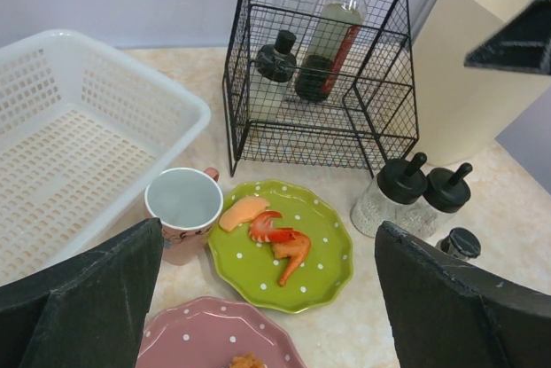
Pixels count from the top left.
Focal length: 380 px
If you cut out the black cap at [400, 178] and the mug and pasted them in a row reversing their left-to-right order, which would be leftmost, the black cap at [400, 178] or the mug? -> the black cap
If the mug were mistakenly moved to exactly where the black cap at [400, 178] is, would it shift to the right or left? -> right
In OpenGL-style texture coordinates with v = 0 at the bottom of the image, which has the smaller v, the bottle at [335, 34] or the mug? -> the mug
